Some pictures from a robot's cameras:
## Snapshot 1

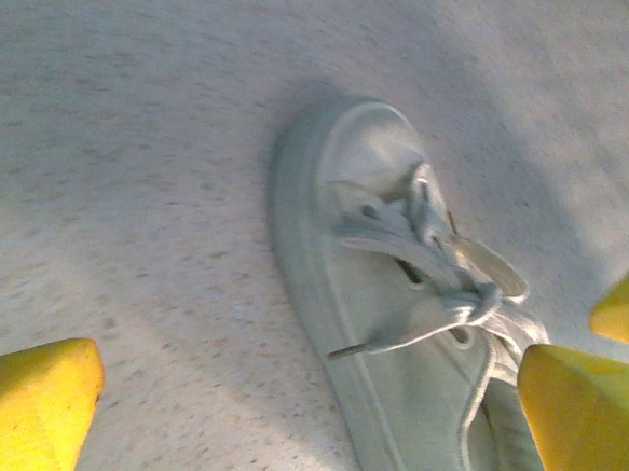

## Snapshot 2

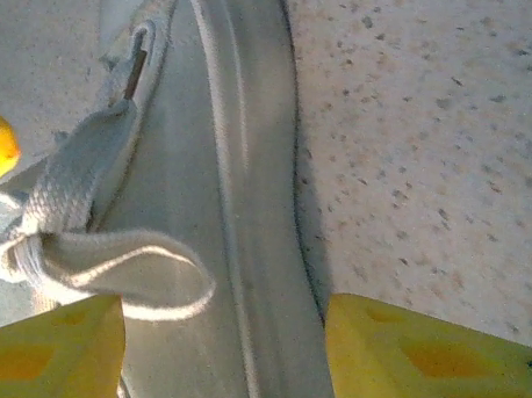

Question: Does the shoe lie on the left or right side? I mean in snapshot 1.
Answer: right

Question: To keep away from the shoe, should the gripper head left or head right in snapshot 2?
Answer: right

